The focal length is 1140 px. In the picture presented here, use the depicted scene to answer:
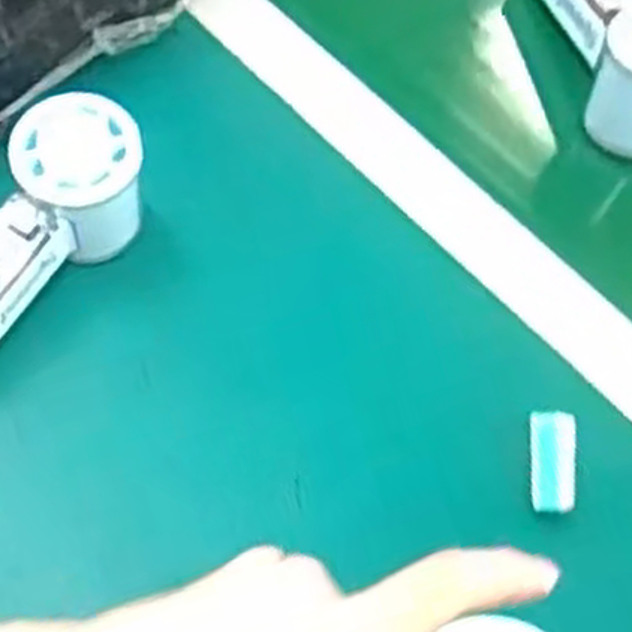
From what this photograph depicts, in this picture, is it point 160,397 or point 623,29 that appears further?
point 623,29

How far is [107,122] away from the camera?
51.1cm

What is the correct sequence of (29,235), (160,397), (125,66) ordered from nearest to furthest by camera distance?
(29,235)
(160,397)
(125,66)

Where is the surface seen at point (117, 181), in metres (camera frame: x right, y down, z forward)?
(-0.089, -0.060, 0.509)

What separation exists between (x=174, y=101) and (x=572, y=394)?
25.7cm

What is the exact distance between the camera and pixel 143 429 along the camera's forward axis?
536 millimetres

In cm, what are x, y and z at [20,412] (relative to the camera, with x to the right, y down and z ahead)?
(-13.7, 4.5, 51.8)

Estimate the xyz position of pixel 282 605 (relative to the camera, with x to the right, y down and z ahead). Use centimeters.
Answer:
(-1.0, 8.7, 33.6)

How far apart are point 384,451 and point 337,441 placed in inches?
0.90

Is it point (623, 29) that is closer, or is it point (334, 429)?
point (334, 429)

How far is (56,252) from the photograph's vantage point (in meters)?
0.511

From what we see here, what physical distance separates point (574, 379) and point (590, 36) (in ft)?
0.669

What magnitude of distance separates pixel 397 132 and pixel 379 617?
0.352m

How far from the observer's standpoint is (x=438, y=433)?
55.0 centimetres

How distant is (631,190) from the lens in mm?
1003

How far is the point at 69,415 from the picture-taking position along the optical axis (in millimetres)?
525

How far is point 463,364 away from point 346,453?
72mm

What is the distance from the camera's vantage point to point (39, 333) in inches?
20.67

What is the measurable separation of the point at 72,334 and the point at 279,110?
0.179 m

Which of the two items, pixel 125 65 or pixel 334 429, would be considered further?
pixel 125 65

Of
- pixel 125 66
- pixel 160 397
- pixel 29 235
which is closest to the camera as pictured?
pixel 29 235

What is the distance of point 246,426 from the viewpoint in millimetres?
548

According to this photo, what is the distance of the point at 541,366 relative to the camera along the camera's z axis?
1.818 ft
